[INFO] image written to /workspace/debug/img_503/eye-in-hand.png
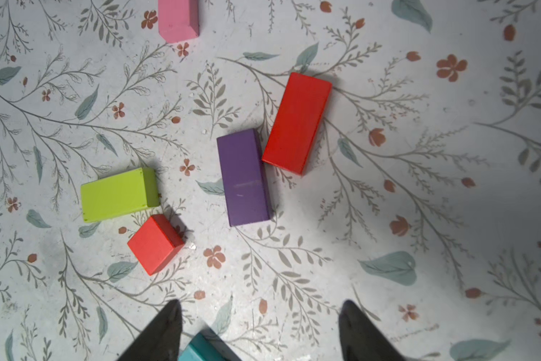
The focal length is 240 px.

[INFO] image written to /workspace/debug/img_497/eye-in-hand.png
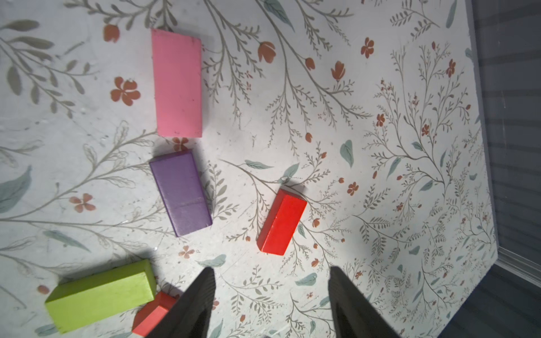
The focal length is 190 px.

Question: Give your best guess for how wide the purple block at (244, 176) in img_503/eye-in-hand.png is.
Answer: Approx. 31 millimetres.

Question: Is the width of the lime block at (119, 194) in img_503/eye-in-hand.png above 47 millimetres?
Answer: No.

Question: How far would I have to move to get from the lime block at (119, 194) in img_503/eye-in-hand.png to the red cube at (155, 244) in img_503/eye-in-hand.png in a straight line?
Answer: Approx. 47 millimetres.

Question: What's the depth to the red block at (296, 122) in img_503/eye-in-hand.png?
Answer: Approx. 161 millimetres.

